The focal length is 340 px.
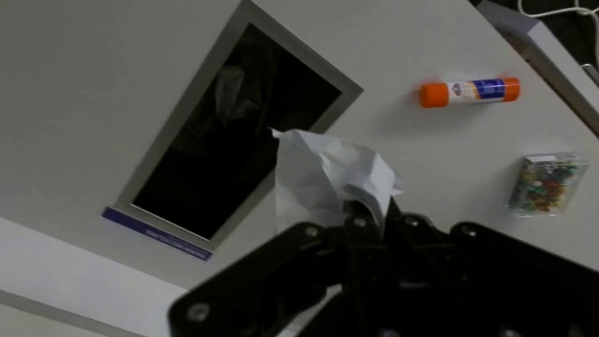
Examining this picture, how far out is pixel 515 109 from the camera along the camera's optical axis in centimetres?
40.4

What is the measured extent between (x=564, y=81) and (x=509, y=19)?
0.308 feet

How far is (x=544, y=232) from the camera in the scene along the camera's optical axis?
525mm

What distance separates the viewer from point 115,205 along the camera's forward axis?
49.3cm

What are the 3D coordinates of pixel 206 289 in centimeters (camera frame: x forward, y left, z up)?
(9.2, 2.6, -3.2)

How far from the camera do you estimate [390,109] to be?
40.4 cm

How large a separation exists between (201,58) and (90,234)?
347 millimetres

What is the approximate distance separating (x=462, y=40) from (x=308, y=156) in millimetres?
285

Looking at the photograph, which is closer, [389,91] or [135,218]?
[389,91]

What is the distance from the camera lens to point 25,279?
1.645ft

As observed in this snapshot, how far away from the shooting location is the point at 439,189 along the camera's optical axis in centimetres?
47.3

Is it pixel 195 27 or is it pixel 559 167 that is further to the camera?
pixel 559 167

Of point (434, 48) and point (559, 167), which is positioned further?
point (559, 167)

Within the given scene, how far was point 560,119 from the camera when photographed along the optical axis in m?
0.411

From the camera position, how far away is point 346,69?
0.377m

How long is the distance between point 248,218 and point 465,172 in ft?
1.012

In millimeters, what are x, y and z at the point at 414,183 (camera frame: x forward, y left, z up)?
(468, -154, -18)

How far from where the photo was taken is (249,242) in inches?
21.09

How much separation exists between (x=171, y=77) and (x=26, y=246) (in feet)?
1.211

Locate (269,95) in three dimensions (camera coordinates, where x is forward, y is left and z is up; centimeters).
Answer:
(39.5, 3.7, 8.6)

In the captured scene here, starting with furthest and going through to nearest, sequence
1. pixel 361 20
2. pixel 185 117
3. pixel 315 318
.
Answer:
pixel 185 117 > pixel 361 20 > pixel 315 318

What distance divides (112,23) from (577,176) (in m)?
0.584

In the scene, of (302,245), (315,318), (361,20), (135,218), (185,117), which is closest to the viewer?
(315,318)
